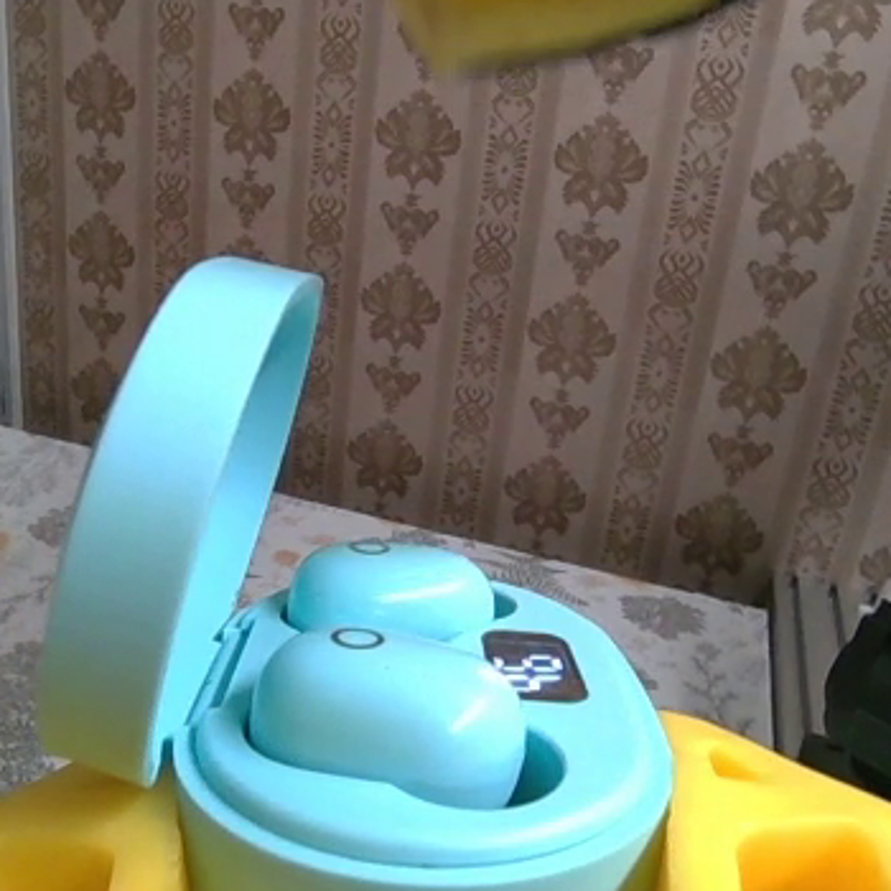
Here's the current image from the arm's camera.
I need the length of the earbud at (411, 714). Report lengths in millimeters. No need to be exact. Leave out the unit. 19
What's the actual width across the earbud at (411, 714) in millimeters? No need to be exact. Leave out the unit. 11
How far from the camera would you say the earbud at (411, 714) is in millimeters? No need to be exact. Leave out the unit. 68
